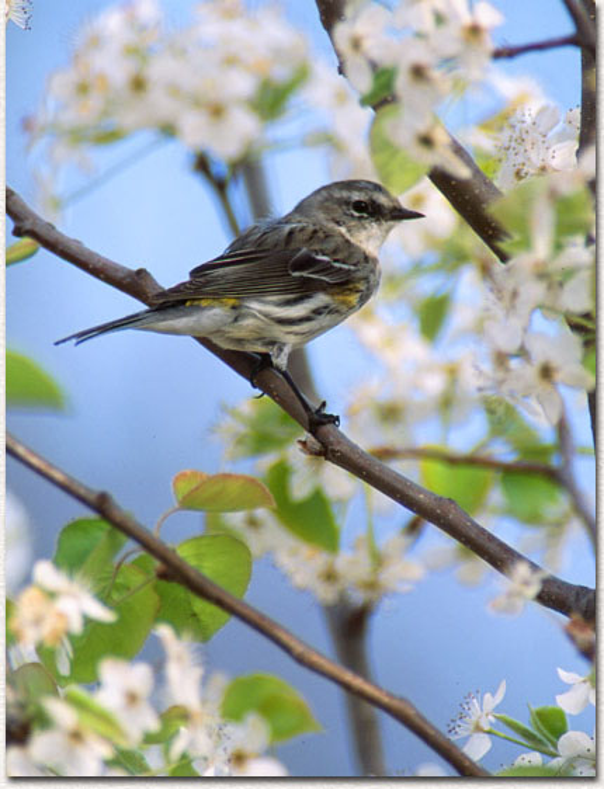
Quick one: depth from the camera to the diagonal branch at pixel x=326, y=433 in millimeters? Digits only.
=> 590
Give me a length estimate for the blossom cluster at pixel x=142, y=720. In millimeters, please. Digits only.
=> 76
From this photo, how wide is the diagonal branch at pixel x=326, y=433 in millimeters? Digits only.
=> 11
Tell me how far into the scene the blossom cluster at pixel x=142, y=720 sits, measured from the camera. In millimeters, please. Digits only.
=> 447
